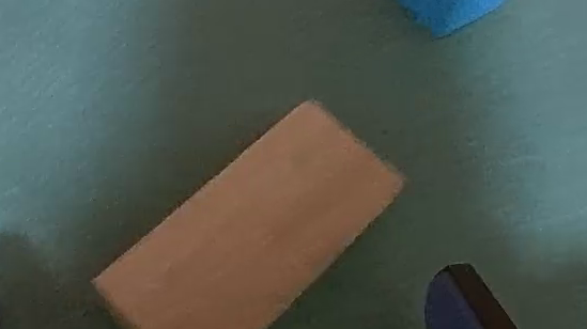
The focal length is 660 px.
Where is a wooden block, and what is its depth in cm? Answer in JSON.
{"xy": [249, 242], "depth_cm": 11.8}
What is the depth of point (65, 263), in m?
0.126
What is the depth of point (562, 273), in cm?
13.1
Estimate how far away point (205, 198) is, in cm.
12.3
